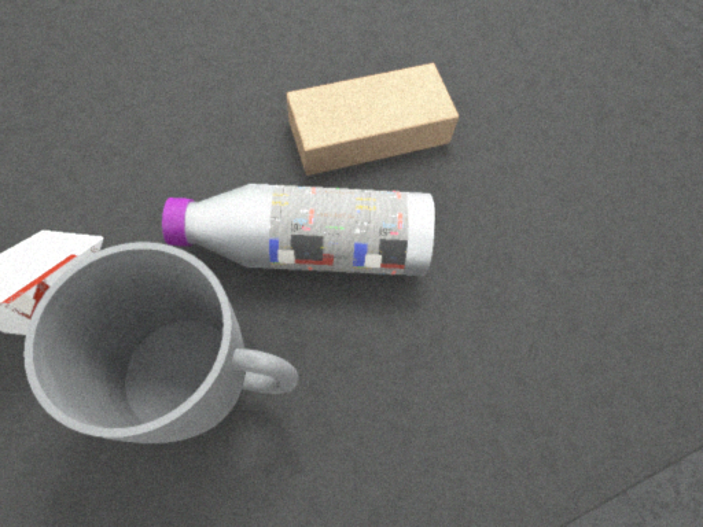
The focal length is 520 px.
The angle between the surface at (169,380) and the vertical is 90 deg.
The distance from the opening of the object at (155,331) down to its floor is 0.093 m.
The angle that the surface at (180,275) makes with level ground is 88 deg.
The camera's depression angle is 67 deg.
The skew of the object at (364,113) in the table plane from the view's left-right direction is 17 deg.
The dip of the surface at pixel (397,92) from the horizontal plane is 0 deg.
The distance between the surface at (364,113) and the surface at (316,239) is 0.111 m.
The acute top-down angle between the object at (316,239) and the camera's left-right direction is 2 deg.
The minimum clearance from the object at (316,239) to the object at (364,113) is 0.029 m.
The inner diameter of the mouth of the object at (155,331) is 0.080 m.
